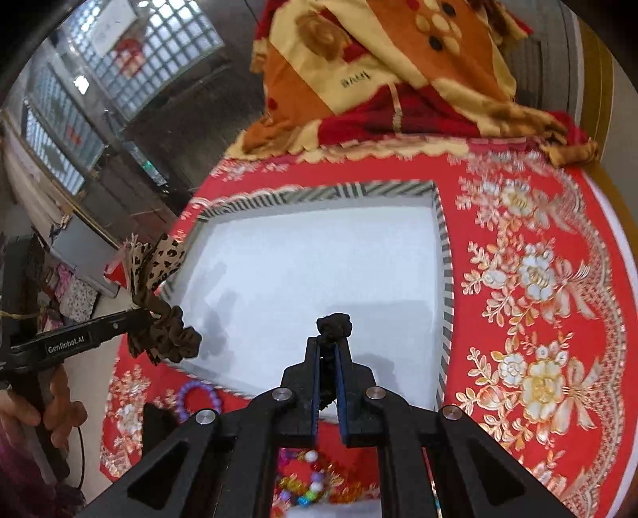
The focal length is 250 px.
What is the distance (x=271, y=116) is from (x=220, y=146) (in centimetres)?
46.7

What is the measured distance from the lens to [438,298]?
7.71 inches

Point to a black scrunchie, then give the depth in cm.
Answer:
(333, 324), 12.7 cm

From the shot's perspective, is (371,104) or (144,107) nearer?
(371,104)

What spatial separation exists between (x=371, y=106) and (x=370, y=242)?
301 millimetres

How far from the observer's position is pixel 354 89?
352 mm

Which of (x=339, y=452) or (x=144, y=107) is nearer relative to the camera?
(x=339, y=452)

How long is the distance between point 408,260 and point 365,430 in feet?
0.616

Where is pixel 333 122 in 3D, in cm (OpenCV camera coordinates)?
(2.2, -27.8, 36.0)

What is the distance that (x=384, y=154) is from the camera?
32.3cm

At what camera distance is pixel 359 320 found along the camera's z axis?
213 mm

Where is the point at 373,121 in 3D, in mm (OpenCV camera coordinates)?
(87, -267, 337)

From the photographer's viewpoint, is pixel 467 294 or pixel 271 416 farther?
pixel 467 294

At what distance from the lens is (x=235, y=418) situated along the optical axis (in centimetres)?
6.6

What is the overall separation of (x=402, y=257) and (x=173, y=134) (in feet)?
3.386

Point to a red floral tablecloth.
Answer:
[538,318]

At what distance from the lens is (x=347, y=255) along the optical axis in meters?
0.251

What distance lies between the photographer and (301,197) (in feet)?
0.934

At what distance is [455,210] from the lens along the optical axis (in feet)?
0.788
